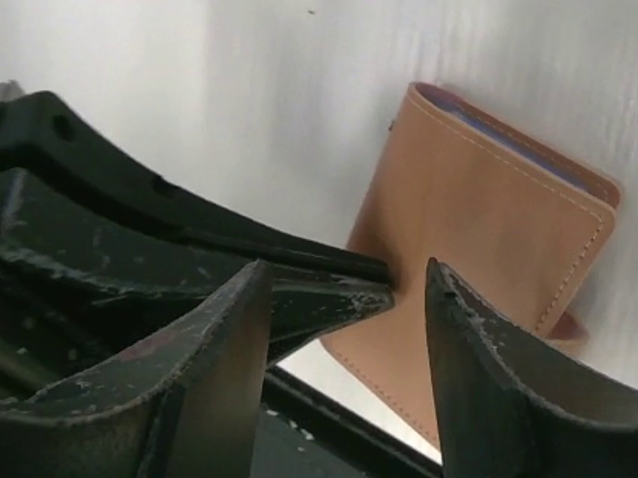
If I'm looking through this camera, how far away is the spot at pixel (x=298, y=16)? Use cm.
23.2

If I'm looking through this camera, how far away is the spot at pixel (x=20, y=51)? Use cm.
40.7

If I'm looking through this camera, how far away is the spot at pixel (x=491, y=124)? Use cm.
18.4

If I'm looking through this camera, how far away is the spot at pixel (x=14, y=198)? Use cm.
13.5

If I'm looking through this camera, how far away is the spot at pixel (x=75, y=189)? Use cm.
15.6

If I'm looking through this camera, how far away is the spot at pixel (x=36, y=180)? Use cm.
14.3

